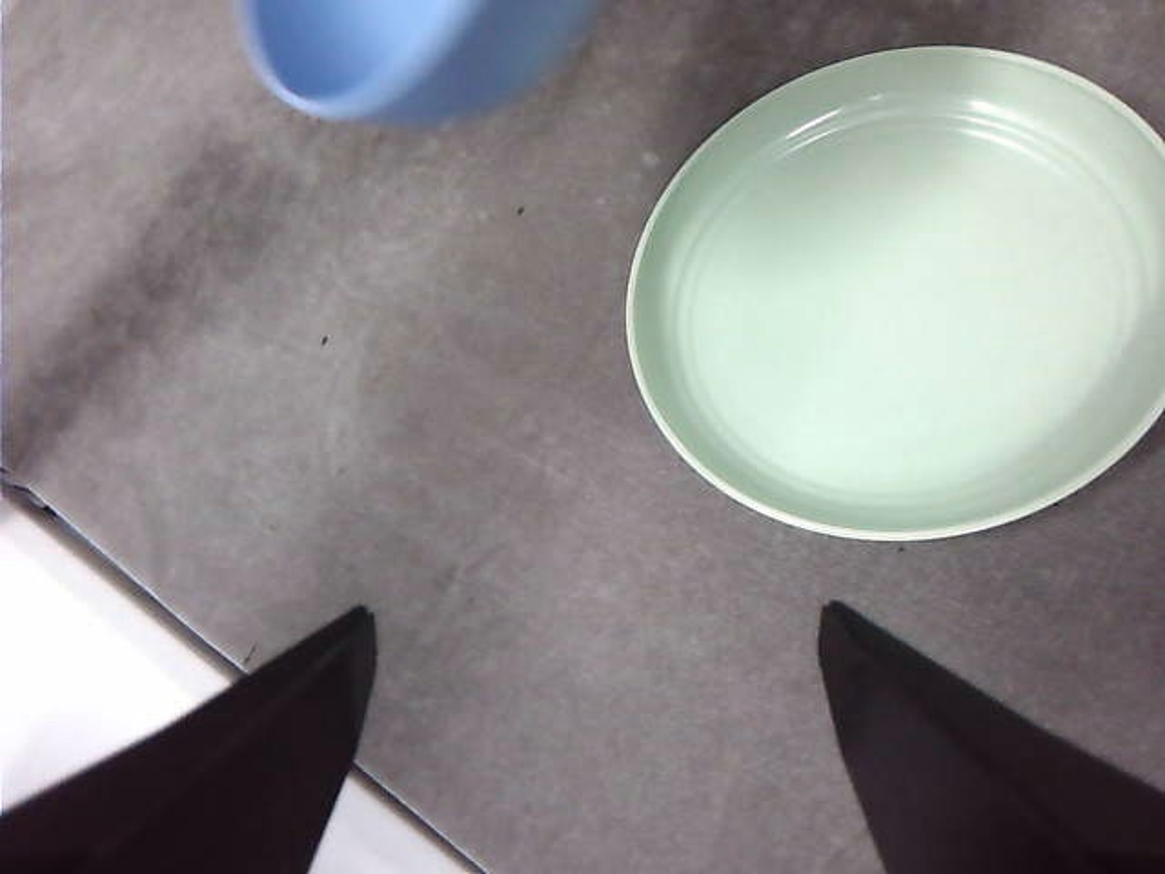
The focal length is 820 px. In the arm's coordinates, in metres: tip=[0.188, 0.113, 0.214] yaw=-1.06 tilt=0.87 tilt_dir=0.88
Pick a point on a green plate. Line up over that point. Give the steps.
Green plate: pixel (896, 299)
Where the gripper would land: (814, 734)
Gap right in the picture ≈ 0.049 m
Gap up in the picture ≈ 0.159 m
Picture right, in the arm's axes = (cos(yaw), sin(yaw)) = (cos(-1.06), sin(-1.06)) = (0.489, -0.872)
Picture up, in the arm's axes = (-sin(yaw), cos(yaw)) = (0.872, 0.489)
Move = gap right × picture right + gap up × picture up = 0.049 × (0.489, -0.872) + 0.159 × (0.872, 0.489) = (0.163, 0.035) m
Target = tip + move = (0.188, 0.113) + (0.163, 0.035) = (0.351, 0.148) m
Distance to move = √(0.163² + 0.035²) = 0.167 m
Already lined up (within 0.02 m)? 0.167 ≥ 0.02, so no
